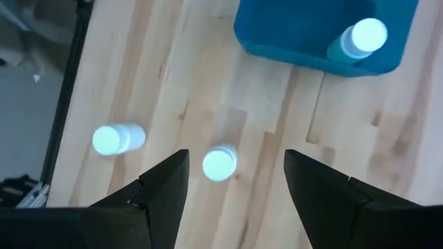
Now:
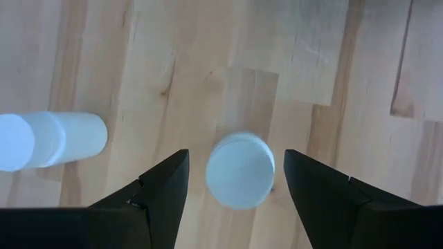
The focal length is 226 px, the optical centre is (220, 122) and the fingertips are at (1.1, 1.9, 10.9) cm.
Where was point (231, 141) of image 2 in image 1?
[217, 149]
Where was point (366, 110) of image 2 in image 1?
[293, 138]
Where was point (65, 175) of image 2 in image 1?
[116, 161]
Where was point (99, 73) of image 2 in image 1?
[143, 100]
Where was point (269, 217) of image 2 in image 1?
[234, 193]
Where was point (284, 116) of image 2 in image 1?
[248, 137]
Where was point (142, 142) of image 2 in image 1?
[165, 144]
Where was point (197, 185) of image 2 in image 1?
[196, 171]
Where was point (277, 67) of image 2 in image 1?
[247, 107]
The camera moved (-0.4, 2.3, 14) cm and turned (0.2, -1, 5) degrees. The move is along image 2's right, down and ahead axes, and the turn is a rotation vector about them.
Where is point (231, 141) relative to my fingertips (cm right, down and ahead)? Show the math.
Match in image 1: (217, 149)
Lens distortion: small, but the point shifts too little to triangulate reliably
Depth ~ 12.0 cm
Right of the camera = (x - centre x) * depth / focal length = (231 - 220) * 12.0 / 226 = 0.6 cm
Down from the camera = (y - centre y) * depth / focal length = (141 - 122) * 12.0 / 226 = 1.0 cm
Offset = (right, down, depth) - fingertips = (0.6, 1.0, 12.0) - (1.1, 1.9, 10.9) = (-0.5, -0.9, 1.1) cm
Would the fingertips close on that exact spot? maybe
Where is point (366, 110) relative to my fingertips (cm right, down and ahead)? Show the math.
Match in image 1: (293, 138)
Lens distortion: small
With the camera's turn undone = (293, 138) rotated by (-0.2, 1, -5) degrees = (299, 132)
Shift in x = 299 - 366 = -67 px
Pixels from centre = 299 - 220 = 79 px
Depth = (focal length * move right - pixels from centre * move ahead) / shift = (226 * (-0.4) - 79 * 14) / (-67) = (-90.4 - 1106) / (-67) = -1196.4 / (-67) = 17.9 cm
Right of the camera = (x - centre x) * depth / focal length = (366 - 220) * 17.9 / 226 = 11.6 cm
Down from the camera = (y - centre y) * depth / focal length = (110 - 122) * 17.9 / 226 = -1.0 cm
Offset = (right, down, depth) - fingertips = (11.6, -1.0, 17.9) - (1.1, 1.9, 10.9) = (10.5, -2.9, 7.0) cm
Would the fingertips close on that exact spot? no
